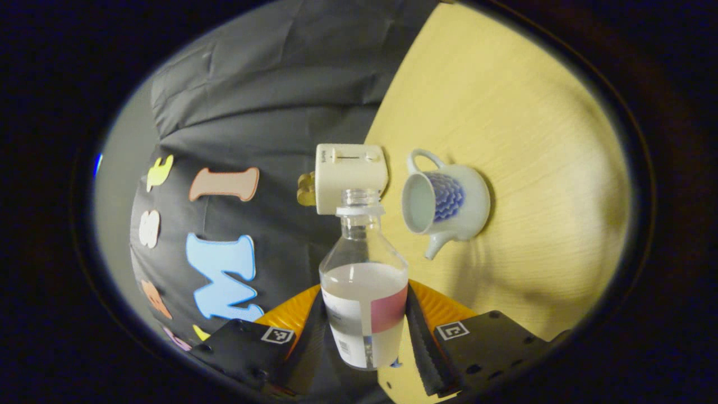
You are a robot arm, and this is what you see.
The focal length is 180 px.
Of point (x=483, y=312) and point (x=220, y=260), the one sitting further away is point (x=220, y=260).
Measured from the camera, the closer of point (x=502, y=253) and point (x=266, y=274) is point (x=502, y=253).
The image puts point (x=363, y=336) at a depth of 91 millimetres.
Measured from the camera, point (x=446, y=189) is 133 millimetres away.
